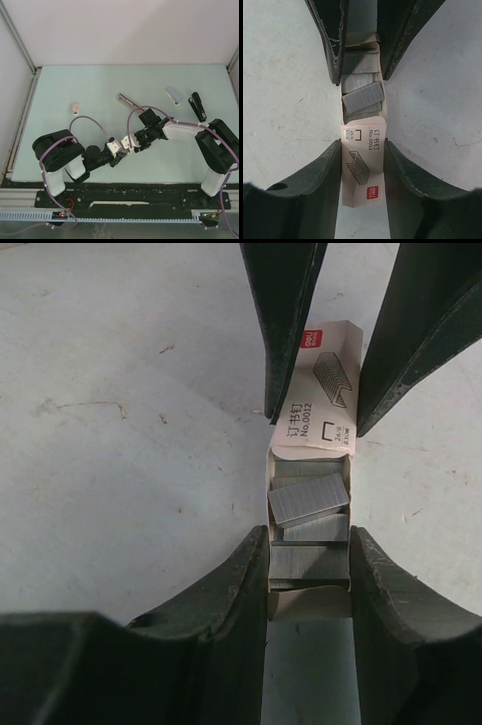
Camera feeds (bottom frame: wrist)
Input: Let me know the depth of the half-open staple box seen at (319, 383). Give it in inches. Leave out the unit.
Output: 6.1
Input: Is pixel (214, 466) at less than 4.2 inches from the camera?
Output: no
Input: At what distance from the camera does pixel (433, 572) appear? Give it in inches. Leave out the unit.
Output: 5.5
Input: Compare pixel (317, 655) with pixel (412, 437): which one is closer to the camera?
Output: pixel (317, 655)
Input: what depth is pixel (421, 689) at
Give it in inches. Leave out the unit.
Output: 1.9
Input: Pixel (373, 417) is less than 13 inches from camera, true?
Output: yes
Input: Estimate the camera's range to pixel (198, 492). Give it in inches. Leave out the unit.
Output: 6.7
Input: How far are pixel (433, 572) and the half-open staple box seen at (319, 383) from each other? Give it in inches. Leave out the unit.
Output: 3.1
